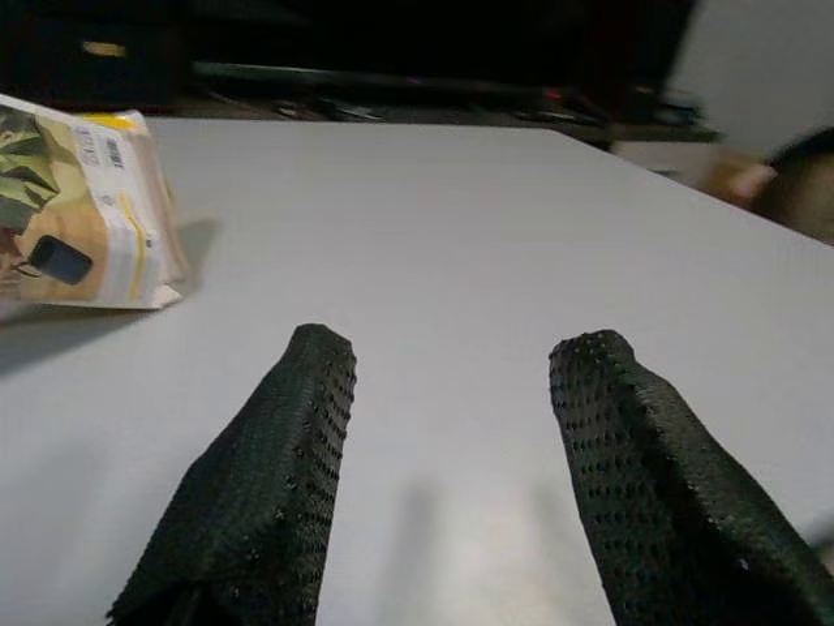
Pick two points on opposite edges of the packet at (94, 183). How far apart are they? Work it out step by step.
Real size ≈ 9.5 cm
Edges: (94, 115), (94, 307)
Apparent size = 307 - 115 = 192 px
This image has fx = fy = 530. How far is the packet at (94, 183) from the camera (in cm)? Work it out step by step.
Depth = focal length · real size / apparent size = 530 · 9.5 / 192 = 26.2 cm
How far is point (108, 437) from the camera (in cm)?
20.4
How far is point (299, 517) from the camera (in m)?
0.065
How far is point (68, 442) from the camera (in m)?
0.200
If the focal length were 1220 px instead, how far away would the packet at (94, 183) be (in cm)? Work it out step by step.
Depth = focal length · real size / apparent size = 1220 · 9.5 / 192 = 60.4 cm
